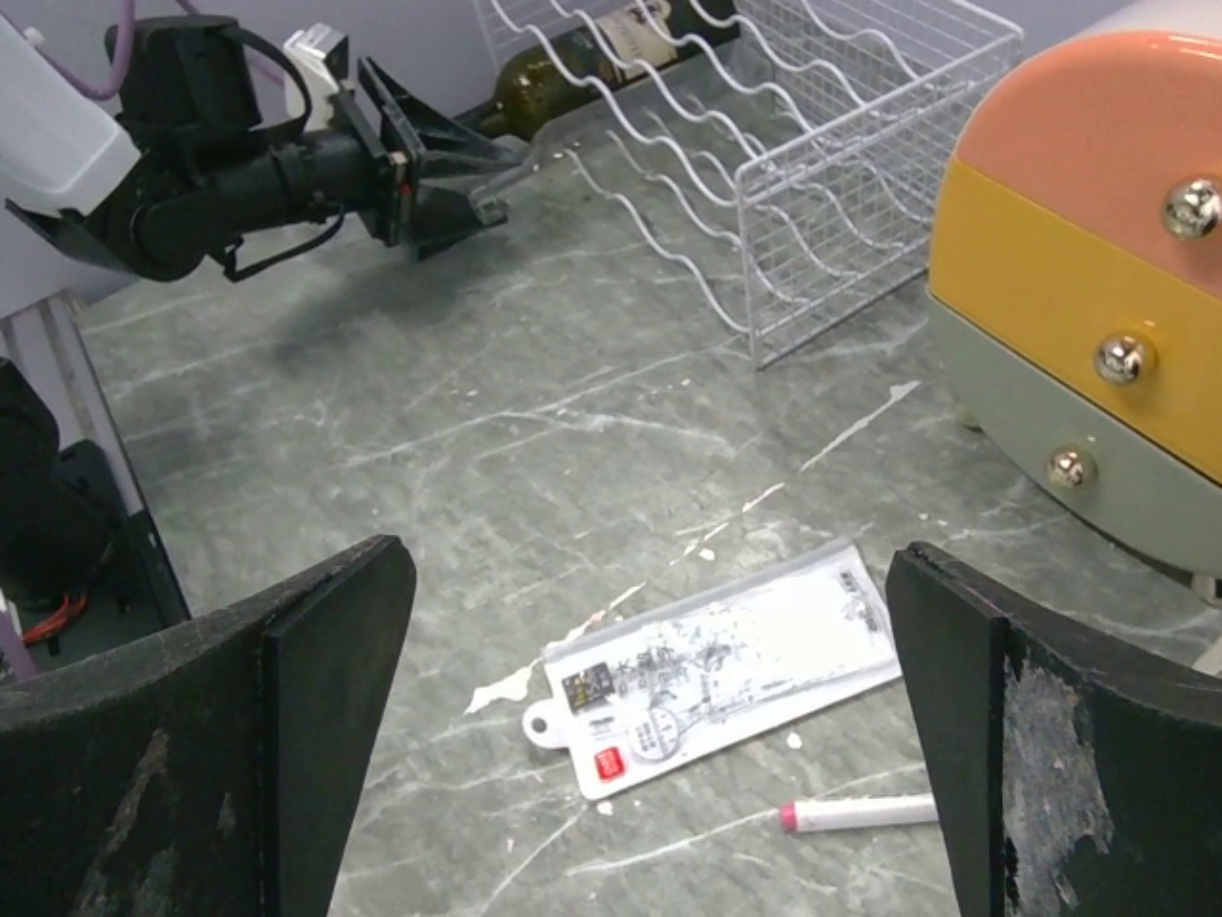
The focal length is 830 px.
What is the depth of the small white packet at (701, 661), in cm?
43.4
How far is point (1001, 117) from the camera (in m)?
0.335
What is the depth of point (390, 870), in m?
0.384
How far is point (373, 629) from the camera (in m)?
0.130
